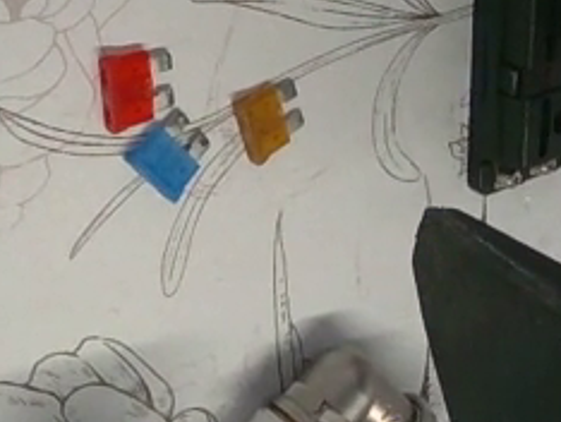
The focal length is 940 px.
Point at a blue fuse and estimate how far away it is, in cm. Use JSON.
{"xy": [164, 154], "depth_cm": 24.0}
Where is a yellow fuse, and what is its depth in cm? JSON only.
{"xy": [264, 118], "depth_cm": 25.2}
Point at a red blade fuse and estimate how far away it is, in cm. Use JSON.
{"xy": [128, 70], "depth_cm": 22.9}
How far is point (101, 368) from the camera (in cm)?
25.6
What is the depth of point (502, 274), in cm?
11.4
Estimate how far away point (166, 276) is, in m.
0.257
